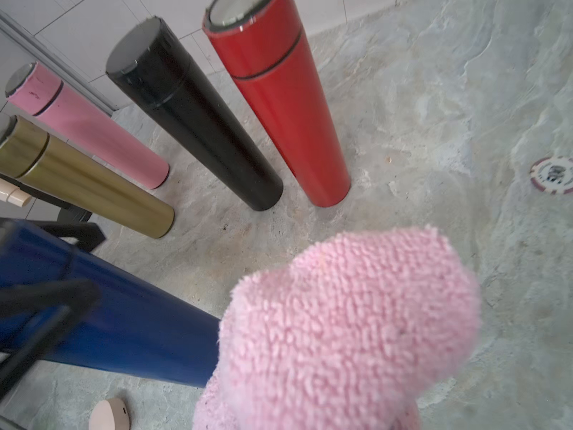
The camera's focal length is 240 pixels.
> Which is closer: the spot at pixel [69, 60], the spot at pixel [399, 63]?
The spot at pixel [399, 63].
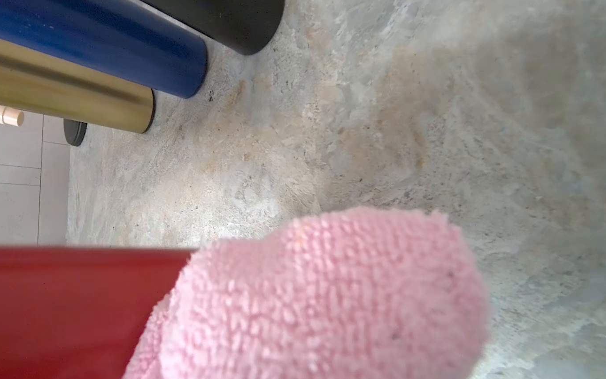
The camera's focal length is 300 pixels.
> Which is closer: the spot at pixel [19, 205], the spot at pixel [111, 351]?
The spot at pixel [111, 351].
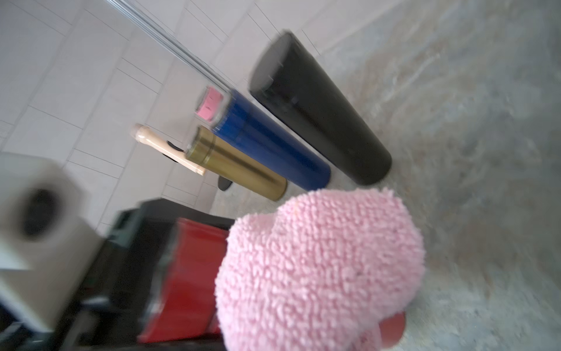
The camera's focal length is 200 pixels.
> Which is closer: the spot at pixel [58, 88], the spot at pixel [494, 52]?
The spot at pixel [494, 52].
